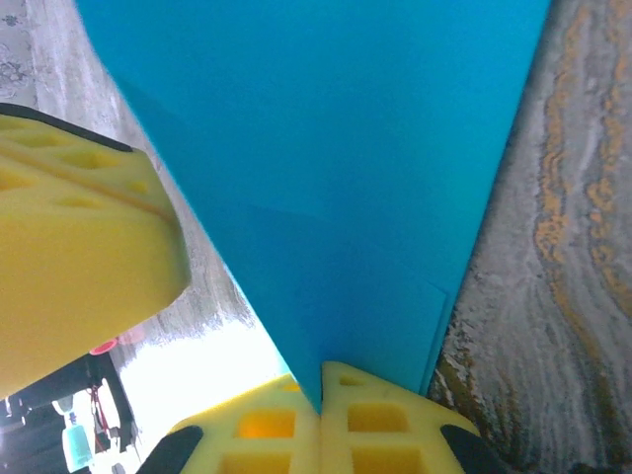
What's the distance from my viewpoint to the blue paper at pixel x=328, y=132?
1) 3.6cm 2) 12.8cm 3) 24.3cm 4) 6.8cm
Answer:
4
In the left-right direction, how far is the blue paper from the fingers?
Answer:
0.1cm right
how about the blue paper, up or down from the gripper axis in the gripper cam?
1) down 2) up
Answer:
2
